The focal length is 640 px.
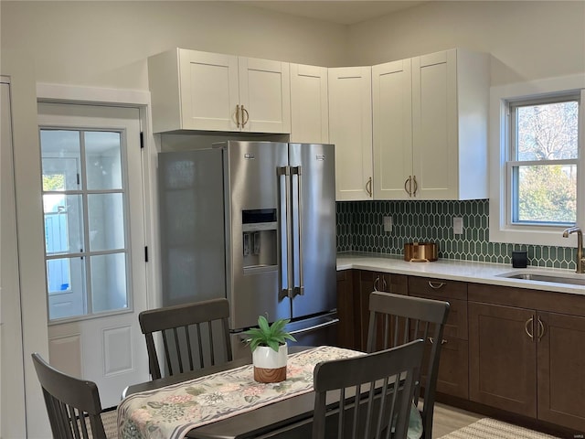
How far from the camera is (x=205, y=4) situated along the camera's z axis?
4449 millimetres

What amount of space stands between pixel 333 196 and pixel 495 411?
67.2 inches

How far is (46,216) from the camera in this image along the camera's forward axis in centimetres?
390

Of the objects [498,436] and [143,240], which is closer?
[498,436]

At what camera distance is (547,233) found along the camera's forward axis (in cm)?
412

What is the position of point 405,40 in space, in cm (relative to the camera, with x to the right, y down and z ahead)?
(88, -139, 494)

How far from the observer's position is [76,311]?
402 cm

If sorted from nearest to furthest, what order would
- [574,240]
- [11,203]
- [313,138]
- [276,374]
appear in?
[276,374]
[11,203]
[574,240]
[313,138]

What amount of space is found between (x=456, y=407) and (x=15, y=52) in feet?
11.0

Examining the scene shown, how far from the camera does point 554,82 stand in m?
4.04

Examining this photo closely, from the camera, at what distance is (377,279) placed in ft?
14.7

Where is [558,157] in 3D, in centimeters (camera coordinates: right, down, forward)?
(175, -40, 416)

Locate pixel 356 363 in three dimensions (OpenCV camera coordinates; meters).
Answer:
(0.18, 0.41, 1.79)

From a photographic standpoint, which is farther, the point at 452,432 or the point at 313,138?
the point at 313,138

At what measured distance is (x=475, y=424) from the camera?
3816mm

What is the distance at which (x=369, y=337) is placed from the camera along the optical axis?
2.89m

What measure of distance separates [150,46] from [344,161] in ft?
5.32

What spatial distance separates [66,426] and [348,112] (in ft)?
11.4

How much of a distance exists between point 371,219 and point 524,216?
4.46 feet

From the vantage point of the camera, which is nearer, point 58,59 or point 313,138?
point 58,59

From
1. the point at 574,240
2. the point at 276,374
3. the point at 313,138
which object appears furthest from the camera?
the point at 313,138

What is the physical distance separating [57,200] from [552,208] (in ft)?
10.5

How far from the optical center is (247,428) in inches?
75.5
